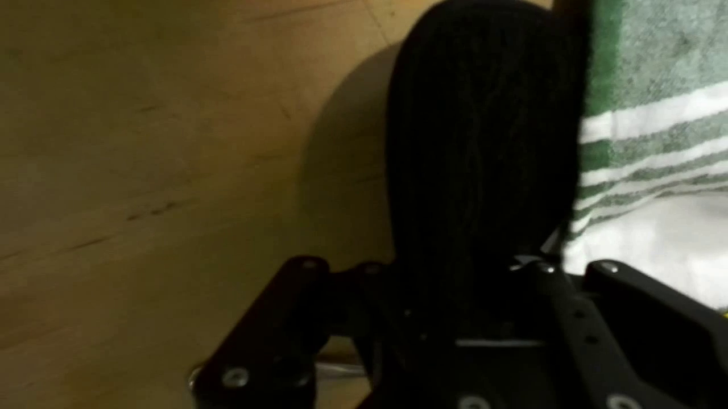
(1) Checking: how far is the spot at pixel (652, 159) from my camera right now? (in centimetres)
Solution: Around 17.1 cm.
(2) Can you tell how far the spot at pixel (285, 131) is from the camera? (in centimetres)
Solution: Around 14.6 cm.
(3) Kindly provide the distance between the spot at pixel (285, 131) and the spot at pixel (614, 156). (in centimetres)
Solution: Around 12.8 cm.
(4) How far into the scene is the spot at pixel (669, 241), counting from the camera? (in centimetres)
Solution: Around 22.3 cm.
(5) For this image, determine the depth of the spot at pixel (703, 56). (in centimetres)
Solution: Around 16.6 cm.
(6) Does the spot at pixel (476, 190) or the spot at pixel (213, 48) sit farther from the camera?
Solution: The spot at pixel (476, 190).
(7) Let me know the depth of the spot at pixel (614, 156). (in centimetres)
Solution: Around 16.5 cm.
